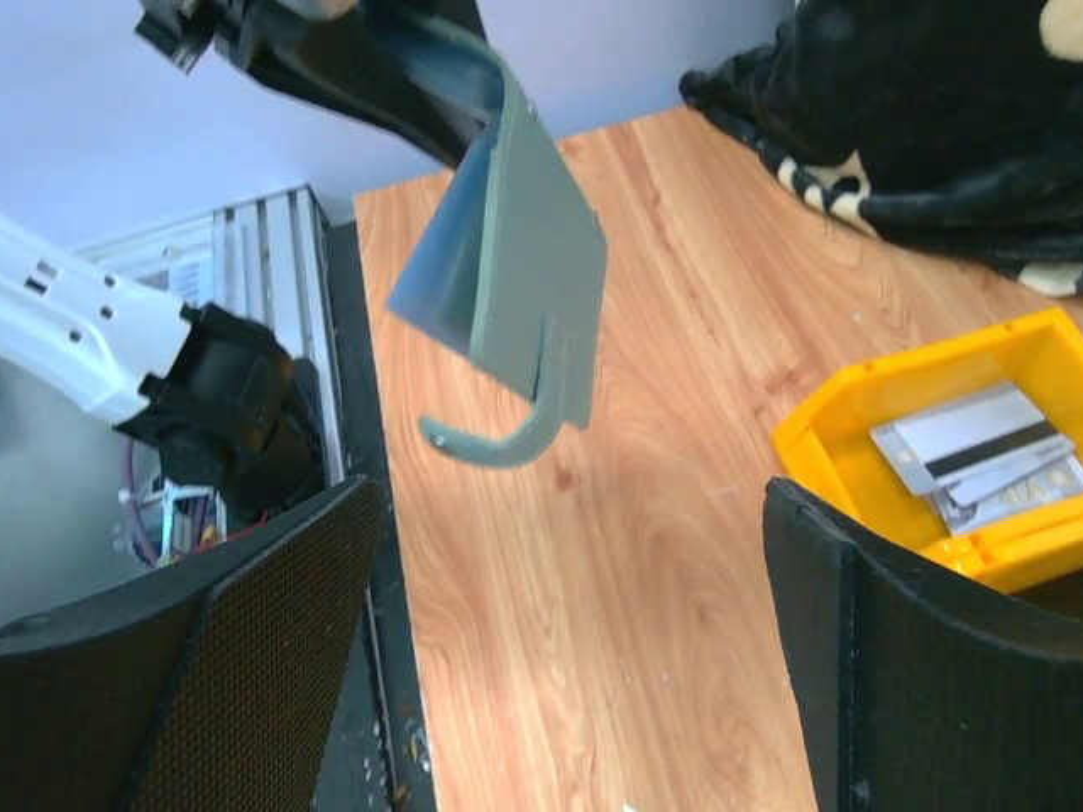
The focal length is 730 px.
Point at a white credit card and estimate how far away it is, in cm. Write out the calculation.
Location: (982, 432)
Edges: (888, 460), (1044, 416)
Size in pixels = sqrt((1044 - 888)^2 + (460 - 416)^2) = 162 px
Real size ≈ 10.2 cm
Distance from the camera = focal length * real size / size in pixels = 730 * 10.2 / 162 = 46.0 cm
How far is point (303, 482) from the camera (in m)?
0.486
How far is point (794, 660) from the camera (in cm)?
12.6
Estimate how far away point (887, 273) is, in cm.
55.3
